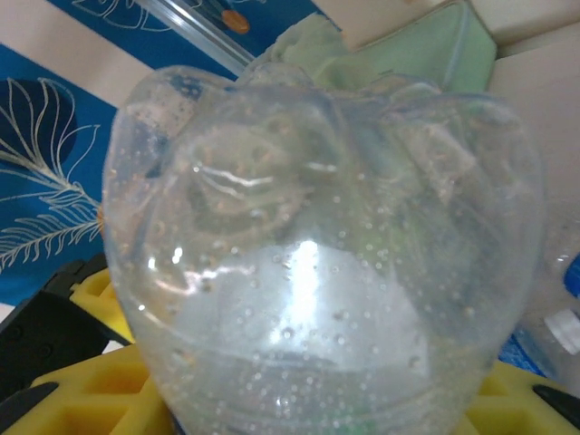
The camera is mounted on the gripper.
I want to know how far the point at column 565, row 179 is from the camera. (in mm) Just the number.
356
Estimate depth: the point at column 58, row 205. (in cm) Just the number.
65.5
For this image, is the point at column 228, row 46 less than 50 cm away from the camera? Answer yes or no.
no
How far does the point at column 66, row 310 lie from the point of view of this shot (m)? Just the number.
0.166
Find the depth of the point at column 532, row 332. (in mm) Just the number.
282
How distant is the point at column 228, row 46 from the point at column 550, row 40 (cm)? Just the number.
58.7
